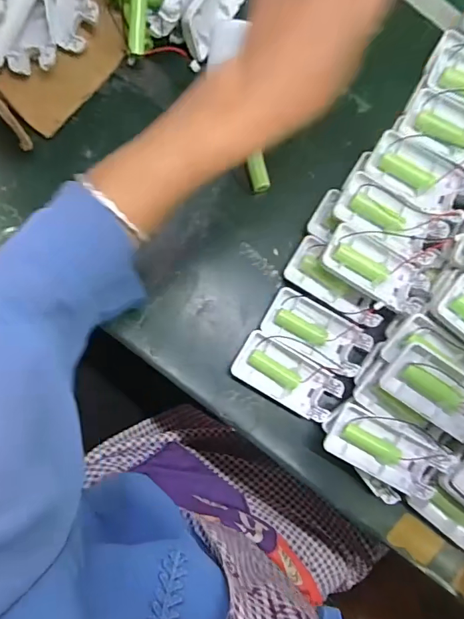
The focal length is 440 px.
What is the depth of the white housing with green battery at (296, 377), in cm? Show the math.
Edges: (240, 349), (337, 406)
Real size ≈ 10.1 cm
Size in the image = √((337 - 240)² + (406 - 349)²) = 113 px
Distance from the camera = focal length · real size / size in the image = 440 · 10.1 / 113 = 39.3 cm
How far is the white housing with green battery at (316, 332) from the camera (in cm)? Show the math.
Edges: (269, 307), (365, 359)
Real size ≈ 9.9 cm
Size in the image = √((365 - 269)² + (359 - 307)²) = 109 px
Distance from the camera = focal length · real size / size in the image = 440 · 9.9 / 109 = 40.0 cm
